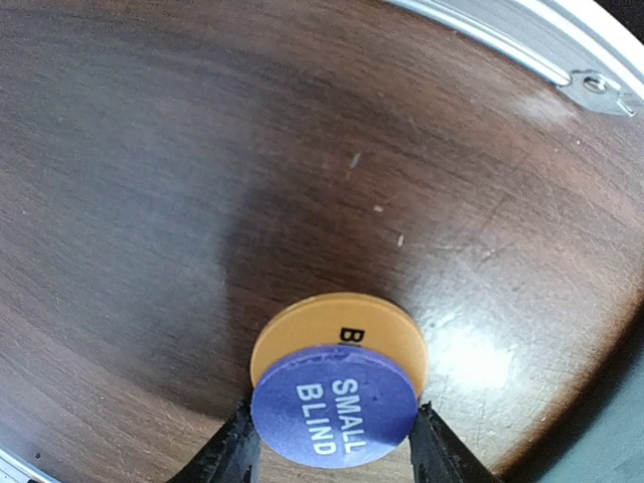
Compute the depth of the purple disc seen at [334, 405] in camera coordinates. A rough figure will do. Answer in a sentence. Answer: From the viewpoint of this photo, the purple disc seen at [334, 405] is 80 millimetres away.
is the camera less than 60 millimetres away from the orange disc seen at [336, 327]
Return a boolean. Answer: False
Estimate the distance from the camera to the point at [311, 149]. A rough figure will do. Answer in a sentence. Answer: In this image, the depth of the point at [311, 149] is roughly 69 millimetres.
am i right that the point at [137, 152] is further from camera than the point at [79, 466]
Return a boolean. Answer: False
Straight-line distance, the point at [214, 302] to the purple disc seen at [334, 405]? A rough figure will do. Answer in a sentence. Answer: The purple disc seen at [334, 405] lies at a distance from the point at [214, 302] of about 40 millimetres.
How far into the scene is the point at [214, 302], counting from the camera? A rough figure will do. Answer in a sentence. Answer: The camera depth at the point at [214, 302] is 81 millimetres.
